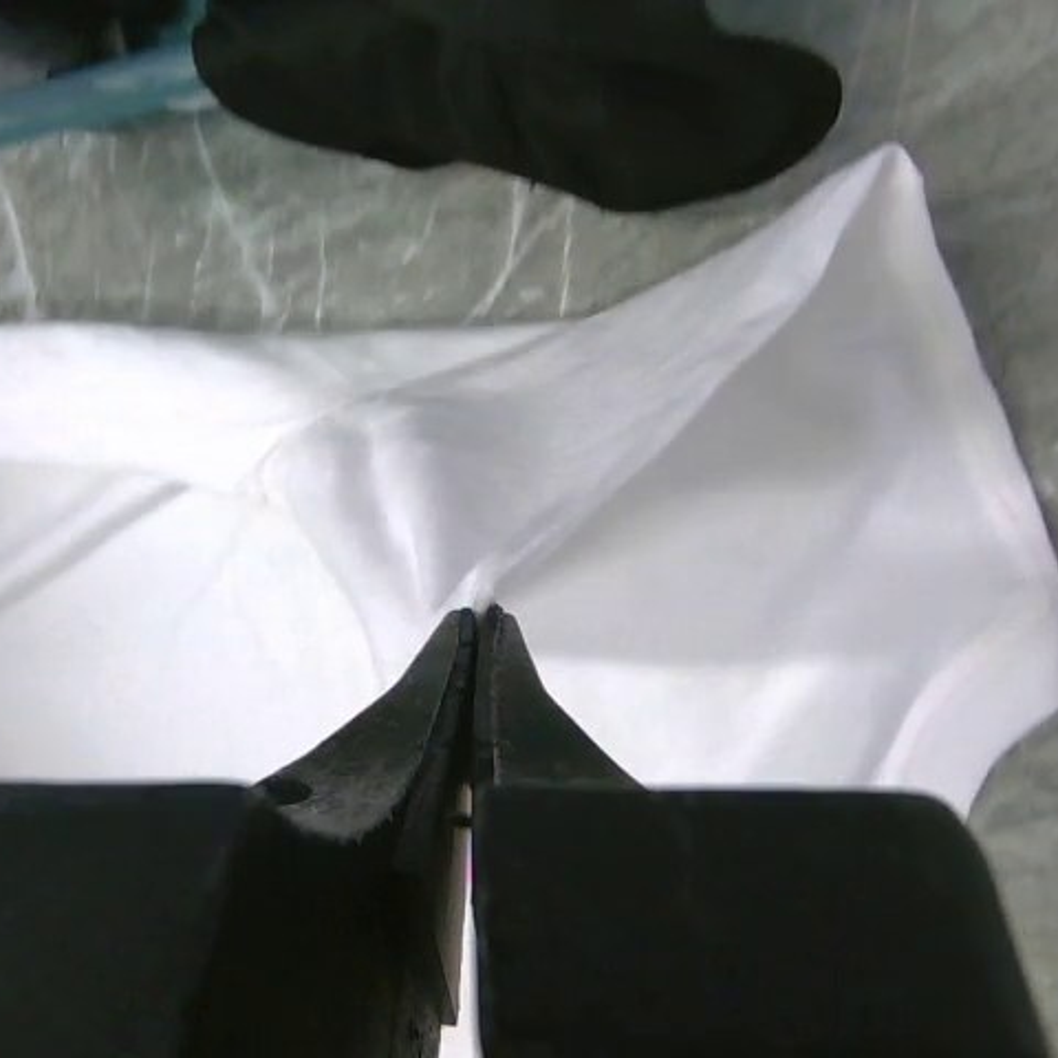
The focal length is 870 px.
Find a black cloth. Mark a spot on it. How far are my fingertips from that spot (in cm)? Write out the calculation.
Where the fingertips would meet: pixel (480, 632), depth ≈ 14.9 cm
Black cloth: pixel (622, 104), depth ≈ 19.7 cm
Ahead = object depth − fingertip depth = 19.7 − 14.9 = 4.8 cm
Right of the fingertips ≈ 3.1 cm
Down from the fingertips ≈ -11.4 cm
Straight-line distance = √(ahead² + right² + down²) = √(4.8² + 3.1² + (-11.4)²) = 12.8 cm
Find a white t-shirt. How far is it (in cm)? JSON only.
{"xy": [93, 552], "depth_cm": 38.6}
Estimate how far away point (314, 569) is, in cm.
34.3
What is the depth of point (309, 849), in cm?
4.2
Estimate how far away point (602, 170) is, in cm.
22.3
